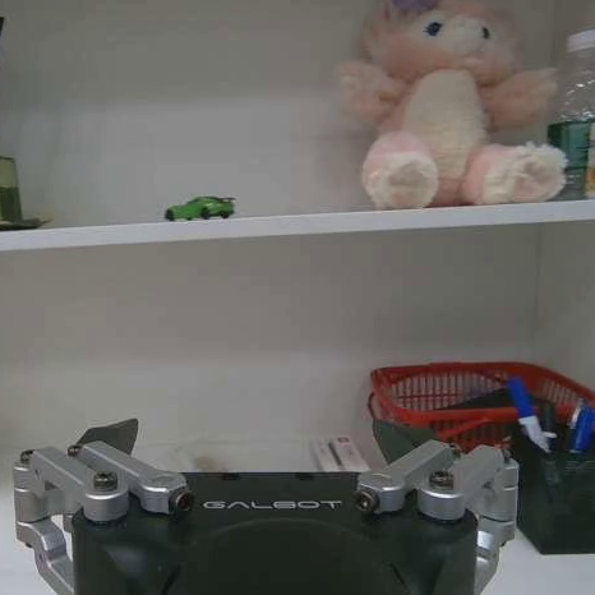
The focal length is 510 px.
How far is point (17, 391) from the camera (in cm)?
78.2
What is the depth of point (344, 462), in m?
0.659
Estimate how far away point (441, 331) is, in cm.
73.9
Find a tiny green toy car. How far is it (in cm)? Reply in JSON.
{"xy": [207, 207], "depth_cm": 52.6}
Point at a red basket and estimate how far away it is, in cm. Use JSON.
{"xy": [414, 396], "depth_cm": 74.6}
